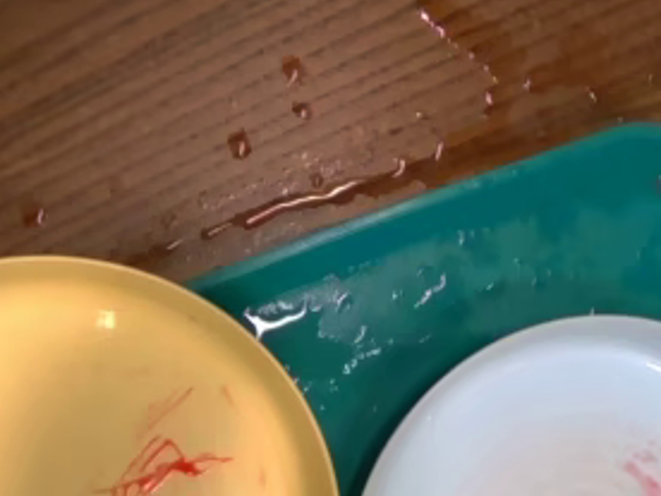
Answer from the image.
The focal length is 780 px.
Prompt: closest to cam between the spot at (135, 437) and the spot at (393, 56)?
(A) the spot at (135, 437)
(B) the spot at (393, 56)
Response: (A)

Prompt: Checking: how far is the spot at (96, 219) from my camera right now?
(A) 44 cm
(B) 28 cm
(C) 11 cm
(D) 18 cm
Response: (B)

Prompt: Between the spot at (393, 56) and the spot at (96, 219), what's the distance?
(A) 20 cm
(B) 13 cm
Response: (B)

